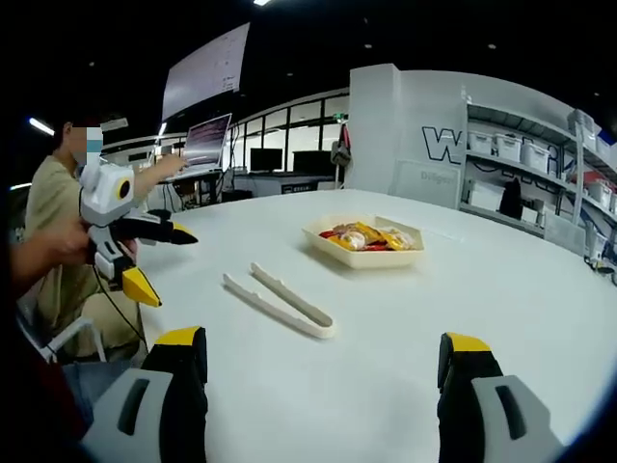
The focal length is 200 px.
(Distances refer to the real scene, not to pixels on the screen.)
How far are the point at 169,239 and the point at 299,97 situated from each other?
4572 mm

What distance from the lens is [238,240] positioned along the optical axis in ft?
1.186

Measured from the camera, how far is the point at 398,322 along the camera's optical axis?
18.0cm

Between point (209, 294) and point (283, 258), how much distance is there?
0.130 metres

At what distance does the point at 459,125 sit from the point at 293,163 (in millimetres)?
3155

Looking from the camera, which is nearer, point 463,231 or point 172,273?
point 172,273

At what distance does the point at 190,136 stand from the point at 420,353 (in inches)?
46.25

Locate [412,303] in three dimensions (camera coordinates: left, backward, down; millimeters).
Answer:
(-105, -209, 70)

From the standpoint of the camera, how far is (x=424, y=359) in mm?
134

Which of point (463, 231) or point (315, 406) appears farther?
point (463, 231)

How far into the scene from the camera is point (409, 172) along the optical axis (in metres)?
1.196

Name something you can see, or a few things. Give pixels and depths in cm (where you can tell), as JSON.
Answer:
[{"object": "container", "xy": [369, 243], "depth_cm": 29.3}, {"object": "seated person", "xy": [56, 198]}]

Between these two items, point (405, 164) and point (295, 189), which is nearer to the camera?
point (405, 164)

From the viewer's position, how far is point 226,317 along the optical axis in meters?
0.174

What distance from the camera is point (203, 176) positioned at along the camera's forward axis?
2.196 ft

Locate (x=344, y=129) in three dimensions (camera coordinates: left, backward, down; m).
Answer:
(-0.341, -2.544, -1.583)

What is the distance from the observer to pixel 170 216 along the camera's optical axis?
0.495 meters

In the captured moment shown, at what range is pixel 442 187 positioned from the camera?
106.9cm
